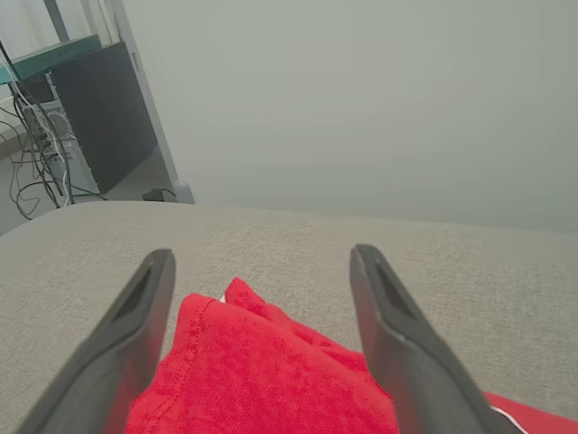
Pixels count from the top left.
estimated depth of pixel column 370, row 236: 38.8 cm.
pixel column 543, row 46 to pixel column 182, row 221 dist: 47.0 cm.
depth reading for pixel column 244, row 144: 80.2 cm.
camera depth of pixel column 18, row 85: 142.0 cm.
